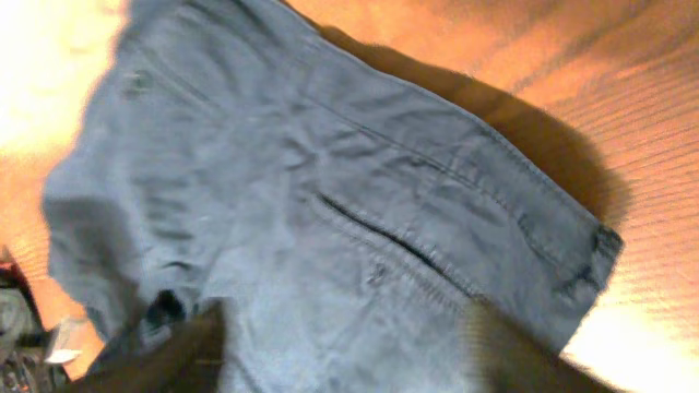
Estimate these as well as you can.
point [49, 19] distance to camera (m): 0.418
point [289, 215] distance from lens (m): 0.283
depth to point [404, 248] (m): 0.231
